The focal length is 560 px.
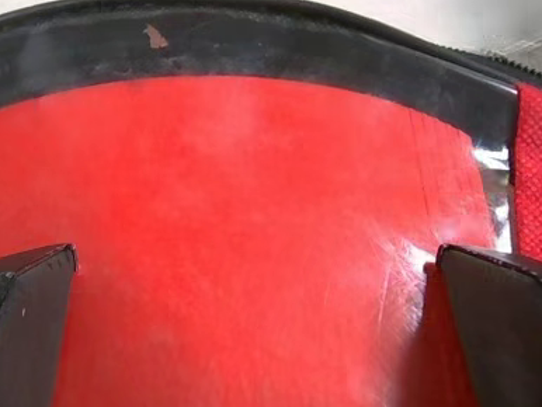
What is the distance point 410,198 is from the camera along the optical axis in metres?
0.12

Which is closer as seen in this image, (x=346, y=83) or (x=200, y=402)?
(x=200, y=402)

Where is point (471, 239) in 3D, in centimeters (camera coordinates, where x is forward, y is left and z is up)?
(11.4, -3.9, -0.7)

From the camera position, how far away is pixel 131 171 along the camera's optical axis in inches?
4.54

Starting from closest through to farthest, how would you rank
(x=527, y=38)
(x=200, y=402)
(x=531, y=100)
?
(x=200, y=402) < (x=531, y=100) < (x=527, y=38)

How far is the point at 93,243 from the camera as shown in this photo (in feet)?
0.35

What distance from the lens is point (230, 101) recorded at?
0.13 m

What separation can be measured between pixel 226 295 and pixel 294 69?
5.7 cm

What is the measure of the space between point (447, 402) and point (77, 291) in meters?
0.07

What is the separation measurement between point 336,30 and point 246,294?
67mm

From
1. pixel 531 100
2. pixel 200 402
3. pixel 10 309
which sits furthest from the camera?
pixel 531 100

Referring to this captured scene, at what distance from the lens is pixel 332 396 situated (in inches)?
3.76

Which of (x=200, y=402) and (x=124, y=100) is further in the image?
(x=124, y=100)

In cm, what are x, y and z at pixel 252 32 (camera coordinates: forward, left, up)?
(13.1, 0.5, 4.0)

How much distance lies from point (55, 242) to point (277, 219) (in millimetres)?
44

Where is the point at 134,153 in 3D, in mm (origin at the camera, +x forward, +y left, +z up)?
(118, 30, 11)

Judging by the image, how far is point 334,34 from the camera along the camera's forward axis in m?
0.13

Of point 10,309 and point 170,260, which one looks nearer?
point 10,309

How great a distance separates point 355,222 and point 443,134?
0.03 m

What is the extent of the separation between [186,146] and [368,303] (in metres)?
0.05

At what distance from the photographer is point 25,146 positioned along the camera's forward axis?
0.12 meters

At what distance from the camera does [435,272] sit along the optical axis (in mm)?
109

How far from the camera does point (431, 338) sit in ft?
0.34
